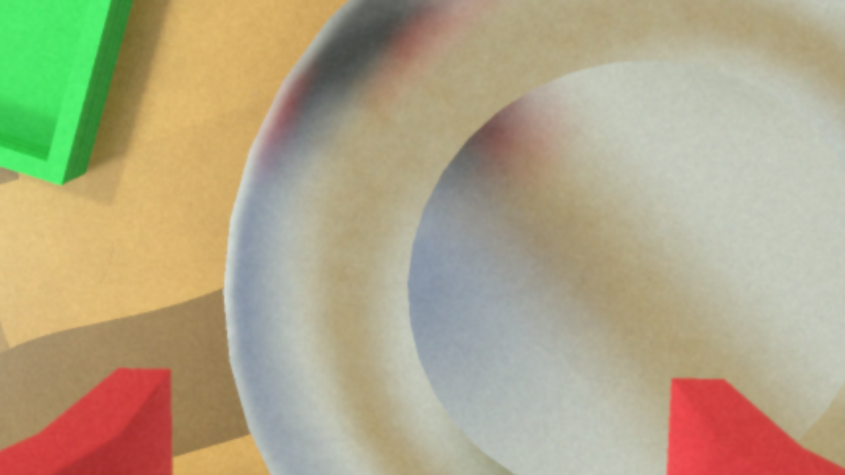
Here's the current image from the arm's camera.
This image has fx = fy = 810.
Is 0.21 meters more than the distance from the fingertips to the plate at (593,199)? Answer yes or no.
Yes.
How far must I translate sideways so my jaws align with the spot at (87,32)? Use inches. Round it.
I'd say 3 inches left.
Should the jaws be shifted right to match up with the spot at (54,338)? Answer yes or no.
No.
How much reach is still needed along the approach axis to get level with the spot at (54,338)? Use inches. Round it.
Looks like 4 inches.
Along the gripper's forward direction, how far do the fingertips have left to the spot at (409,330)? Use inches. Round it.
About 4 inches along the axis.
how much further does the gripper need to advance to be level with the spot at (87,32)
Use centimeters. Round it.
9 centimeters more.
